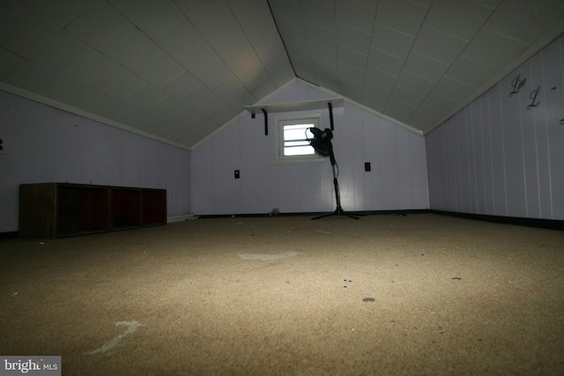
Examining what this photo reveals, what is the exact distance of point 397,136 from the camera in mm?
4566

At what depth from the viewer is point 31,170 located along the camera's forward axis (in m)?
2.41

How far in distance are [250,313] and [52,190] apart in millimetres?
2470

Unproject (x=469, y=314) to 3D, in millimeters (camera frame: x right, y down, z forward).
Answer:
(444, 301, 597)

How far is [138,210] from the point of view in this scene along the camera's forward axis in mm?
3199

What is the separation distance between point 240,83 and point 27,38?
2606mm

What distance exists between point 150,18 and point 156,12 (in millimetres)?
84

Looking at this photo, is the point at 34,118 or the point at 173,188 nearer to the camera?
the point at 34,118

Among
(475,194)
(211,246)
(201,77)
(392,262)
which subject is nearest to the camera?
(392,262)

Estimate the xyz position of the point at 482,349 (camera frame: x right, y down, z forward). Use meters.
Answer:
(0.37, 0.30, 0.47)

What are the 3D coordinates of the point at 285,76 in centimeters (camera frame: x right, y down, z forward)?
(7, -211, 474)

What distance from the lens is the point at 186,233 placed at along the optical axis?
2469mm

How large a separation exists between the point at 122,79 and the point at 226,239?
2.28m

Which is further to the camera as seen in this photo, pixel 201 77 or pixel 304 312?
pixel 201 77

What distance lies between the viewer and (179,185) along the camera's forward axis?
469 cm

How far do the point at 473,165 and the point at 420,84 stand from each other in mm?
1167

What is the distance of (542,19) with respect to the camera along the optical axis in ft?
5.77

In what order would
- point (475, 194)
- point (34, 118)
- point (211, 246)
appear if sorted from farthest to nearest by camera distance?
point (475, 194), point (34, 118), point (211, 246)

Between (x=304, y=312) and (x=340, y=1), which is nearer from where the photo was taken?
(x=304, y=312)

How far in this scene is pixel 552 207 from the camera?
191 cm

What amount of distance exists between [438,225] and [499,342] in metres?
2.31

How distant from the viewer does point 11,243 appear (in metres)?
1.94

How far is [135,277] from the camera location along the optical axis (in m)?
0.96
